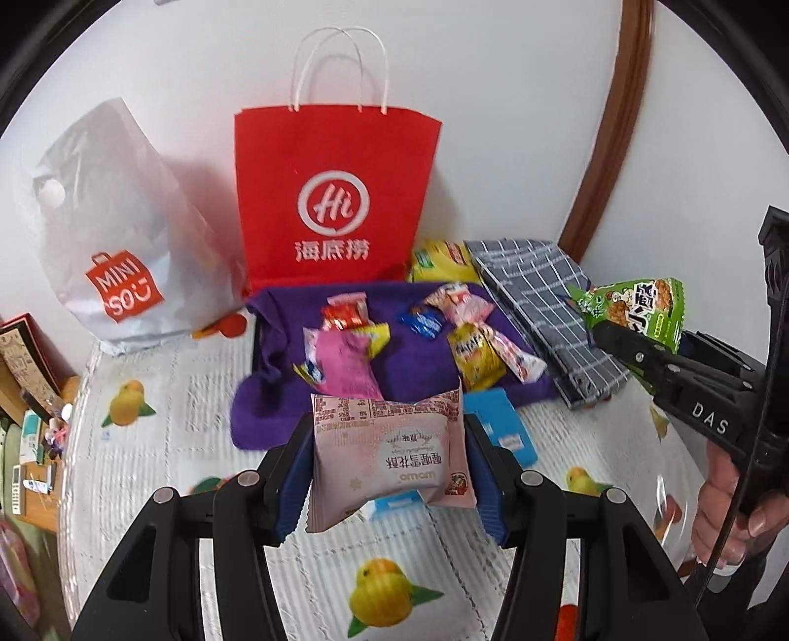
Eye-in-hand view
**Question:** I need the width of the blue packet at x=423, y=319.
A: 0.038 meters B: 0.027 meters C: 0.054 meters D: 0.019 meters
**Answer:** C

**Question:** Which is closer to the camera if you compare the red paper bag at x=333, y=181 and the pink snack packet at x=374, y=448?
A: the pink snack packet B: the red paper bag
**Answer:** A

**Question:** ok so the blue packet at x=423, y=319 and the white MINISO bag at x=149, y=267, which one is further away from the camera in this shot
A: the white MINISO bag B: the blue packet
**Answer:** B

